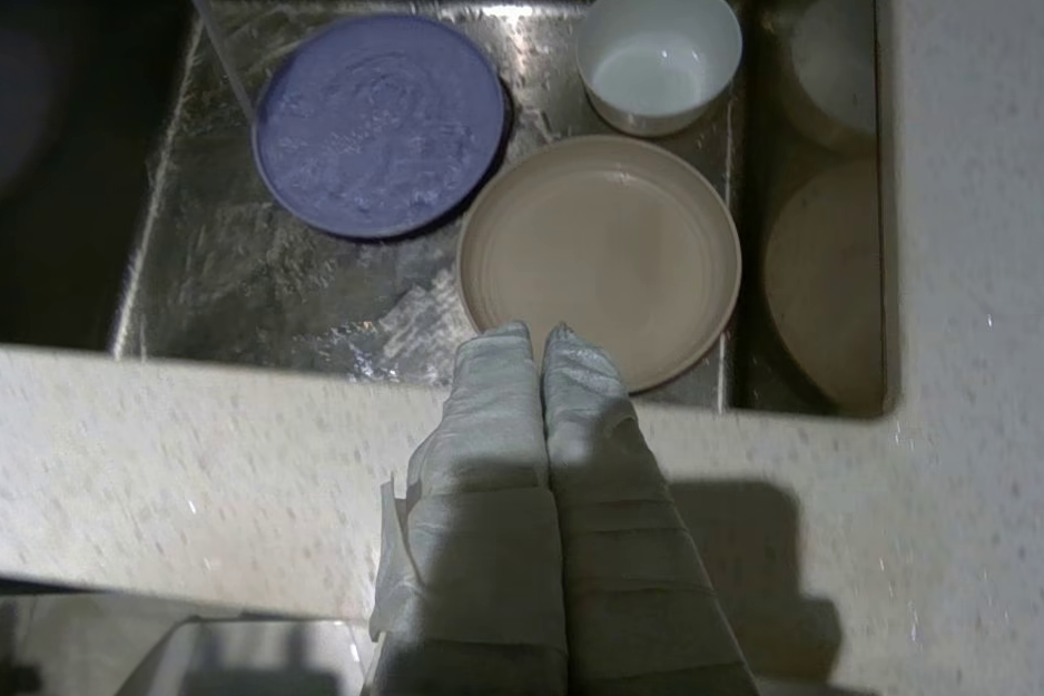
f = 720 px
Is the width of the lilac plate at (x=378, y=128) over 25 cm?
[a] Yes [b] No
[b]
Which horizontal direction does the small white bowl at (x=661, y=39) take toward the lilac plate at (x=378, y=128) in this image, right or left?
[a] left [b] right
[a]
